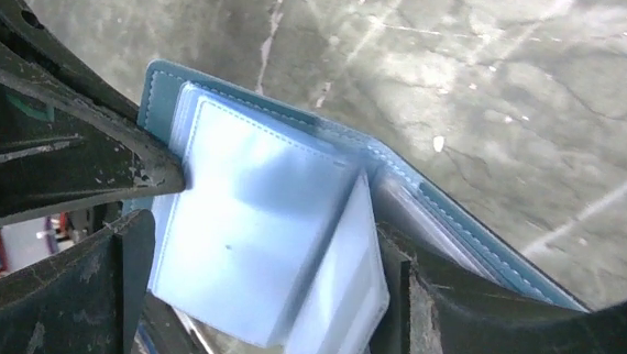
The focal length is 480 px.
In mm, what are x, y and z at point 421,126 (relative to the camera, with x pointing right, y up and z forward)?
(32, 15, 144)

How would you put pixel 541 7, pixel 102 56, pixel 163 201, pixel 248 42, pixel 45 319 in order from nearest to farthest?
pixel 45 319
pixel 541 7
pixel 163 201
pixel 248 42
pixel 102 56

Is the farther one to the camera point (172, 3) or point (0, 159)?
point (172, 3)

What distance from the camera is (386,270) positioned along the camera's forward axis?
11.3 cm

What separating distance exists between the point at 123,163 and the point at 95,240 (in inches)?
2.20

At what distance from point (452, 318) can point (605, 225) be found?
0.201 ft

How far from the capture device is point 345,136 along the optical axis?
0.499 ft

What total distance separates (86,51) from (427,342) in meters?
0.343

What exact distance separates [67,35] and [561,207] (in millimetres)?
381

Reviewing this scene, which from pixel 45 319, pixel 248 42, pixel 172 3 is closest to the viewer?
pixel 45 319

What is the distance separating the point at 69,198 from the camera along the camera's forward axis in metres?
0.165

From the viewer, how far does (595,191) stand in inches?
4.49

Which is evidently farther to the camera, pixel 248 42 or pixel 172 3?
pixel 172 3

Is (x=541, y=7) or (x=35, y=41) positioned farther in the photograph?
(x=35, y=41)

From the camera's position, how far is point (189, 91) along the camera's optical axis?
0.151m

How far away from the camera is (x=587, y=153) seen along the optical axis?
0.114 m

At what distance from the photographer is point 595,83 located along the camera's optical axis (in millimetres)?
111

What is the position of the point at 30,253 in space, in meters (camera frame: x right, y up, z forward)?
(-0.347, -0.094, 0.556)

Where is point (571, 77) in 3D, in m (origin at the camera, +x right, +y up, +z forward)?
(0.059, 0.023, 0.114)

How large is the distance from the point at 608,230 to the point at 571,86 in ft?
0.110

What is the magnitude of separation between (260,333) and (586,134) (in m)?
0.129

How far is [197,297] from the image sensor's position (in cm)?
18.6

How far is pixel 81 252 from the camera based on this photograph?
102mm
